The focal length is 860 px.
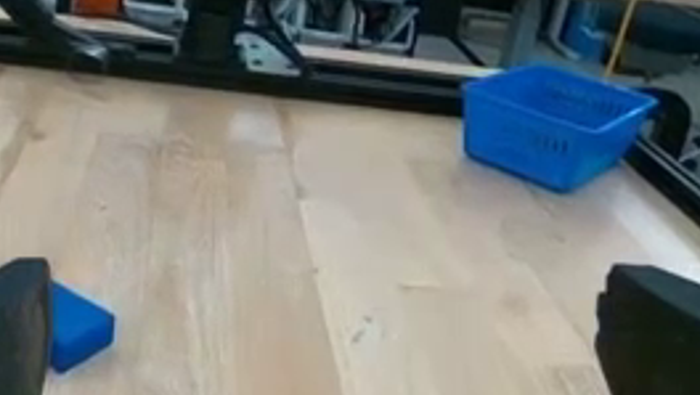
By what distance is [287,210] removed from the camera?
555 mm

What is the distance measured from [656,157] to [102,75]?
0.47 meters

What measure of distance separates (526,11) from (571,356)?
2218mm

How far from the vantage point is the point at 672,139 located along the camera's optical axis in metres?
0.80

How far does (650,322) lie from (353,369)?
12.81 inches

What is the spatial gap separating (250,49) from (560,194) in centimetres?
29.7

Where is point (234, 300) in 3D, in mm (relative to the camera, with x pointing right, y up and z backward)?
(-62, -54, -448)

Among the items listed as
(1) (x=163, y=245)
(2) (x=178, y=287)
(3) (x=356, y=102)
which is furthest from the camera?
(3) (x=356, y=102)

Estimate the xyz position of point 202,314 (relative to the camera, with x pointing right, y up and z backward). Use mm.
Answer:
(-75, -58, -429)

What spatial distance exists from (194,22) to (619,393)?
675 mm

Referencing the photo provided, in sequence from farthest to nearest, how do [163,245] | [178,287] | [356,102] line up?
1. [356,102]
2. [163,245]
3. [178,287]

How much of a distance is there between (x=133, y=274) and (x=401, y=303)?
0.479 feet

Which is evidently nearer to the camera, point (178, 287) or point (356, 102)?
point (178, 287)

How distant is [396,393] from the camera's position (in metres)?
0.41

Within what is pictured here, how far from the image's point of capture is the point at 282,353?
1.357 feet

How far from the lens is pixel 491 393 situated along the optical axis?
0.42 meters

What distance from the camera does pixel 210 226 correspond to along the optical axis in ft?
1.69

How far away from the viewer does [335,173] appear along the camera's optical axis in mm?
623

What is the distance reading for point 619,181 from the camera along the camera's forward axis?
0.72m

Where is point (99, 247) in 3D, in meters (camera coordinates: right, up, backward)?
(-0.141, -0.028, -0.467)

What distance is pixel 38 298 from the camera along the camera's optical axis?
0.314 ft

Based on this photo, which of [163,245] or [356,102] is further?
[356,102]
